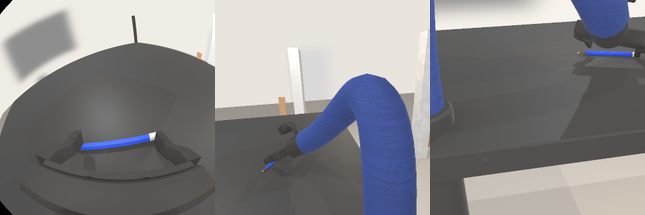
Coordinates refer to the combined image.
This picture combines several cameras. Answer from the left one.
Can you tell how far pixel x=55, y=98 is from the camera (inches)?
around 9.4 in

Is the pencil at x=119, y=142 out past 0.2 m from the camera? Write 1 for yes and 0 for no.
0

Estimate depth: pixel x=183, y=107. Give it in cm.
around 12.4 cm

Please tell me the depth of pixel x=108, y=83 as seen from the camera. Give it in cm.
around 22.1 cm

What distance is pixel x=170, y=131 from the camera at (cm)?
around 10.6 cm

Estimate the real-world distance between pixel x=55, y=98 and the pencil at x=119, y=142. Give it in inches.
around 8.6 in

